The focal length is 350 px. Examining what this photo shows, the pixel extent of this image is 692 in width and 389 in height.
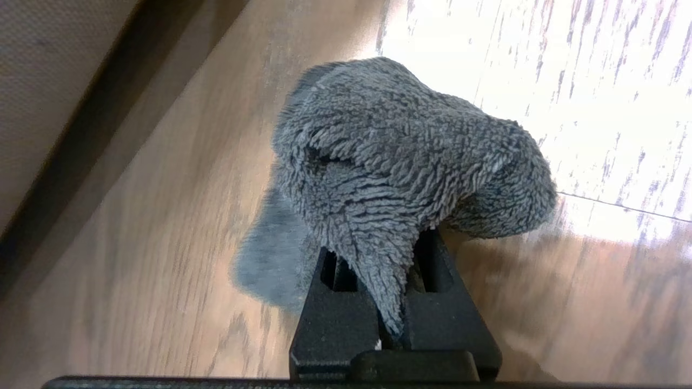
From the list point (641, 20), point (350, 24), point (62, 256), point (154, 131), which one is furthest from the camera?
point (62, 256)

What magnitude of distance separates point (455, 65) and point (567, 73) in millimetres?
45

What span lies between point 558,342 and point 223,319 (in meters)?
0.181

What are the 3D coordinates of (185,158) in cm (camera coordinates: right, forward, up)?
(-10.3, 22.0, 2.5)

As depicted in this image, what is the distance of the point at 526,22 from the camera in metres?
0.144

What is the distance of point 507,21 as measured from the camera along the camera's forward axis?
0.482ft

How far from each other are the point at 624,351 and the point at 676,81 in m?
0.107

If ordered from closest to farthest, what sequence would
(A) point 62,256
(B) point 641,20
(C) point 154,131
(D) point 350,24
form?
(B) point 641,20 < (D) point 350,24 < (C) point 154,131 < (A) point 62,256

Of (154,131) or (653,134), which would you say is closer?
(653,134)

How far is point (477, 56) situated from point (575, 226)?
0.084m

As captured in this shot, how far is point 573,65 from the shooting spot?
5.49 inches

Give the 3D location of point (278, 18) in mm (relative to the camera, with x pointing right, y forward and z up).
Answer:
(-37, 188, 98)

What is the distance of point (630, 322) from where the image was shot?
13.8cm

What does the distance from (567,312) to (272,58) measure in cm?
18.9

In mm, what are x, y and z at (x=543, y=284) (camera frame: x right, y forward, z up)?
(84, 148, -37)

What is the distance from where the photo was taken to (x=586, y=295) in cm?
14.3

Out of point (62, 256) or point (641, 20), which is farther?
point (62, 256)

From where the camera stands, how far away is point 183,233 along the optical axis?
0.225m

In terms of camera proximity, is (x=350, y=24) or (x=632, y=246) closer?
(x=632, y=246)

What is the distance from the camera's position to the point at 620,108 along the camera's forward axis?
0.135 m

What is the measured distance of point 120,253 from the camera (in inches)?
9.77

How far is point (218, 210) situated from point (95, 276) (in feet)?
0.427

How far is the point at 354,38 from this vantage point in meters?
0.173
